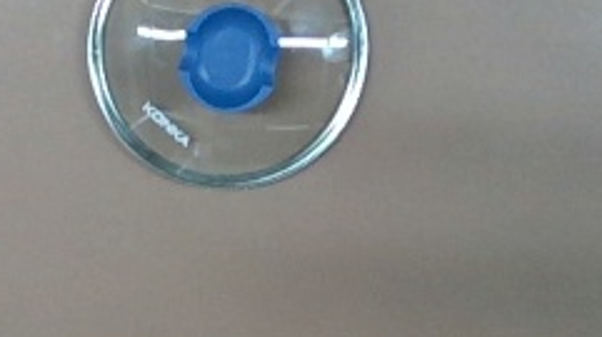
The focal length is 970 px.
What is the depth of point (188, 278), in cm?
63.0
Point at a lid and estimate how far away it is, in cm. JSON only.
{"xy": [226, 26], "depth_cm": 55.0}
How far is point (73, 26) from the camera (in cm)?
60.4
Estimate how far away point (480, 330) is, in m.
0.635
